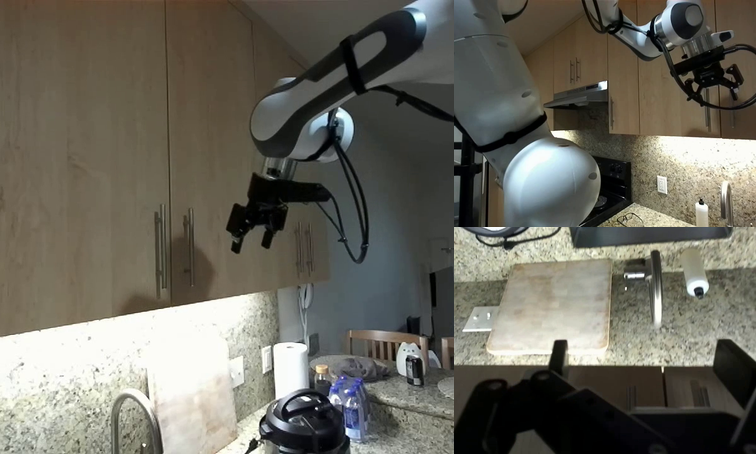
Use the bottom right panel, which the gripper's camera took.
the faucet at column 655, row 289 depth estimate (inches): 25.6
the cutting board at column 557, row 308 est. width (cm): 38.3
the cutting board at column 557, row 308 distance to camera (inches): 35.2
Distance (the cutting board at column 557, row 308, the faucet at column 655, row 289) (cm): 36.2
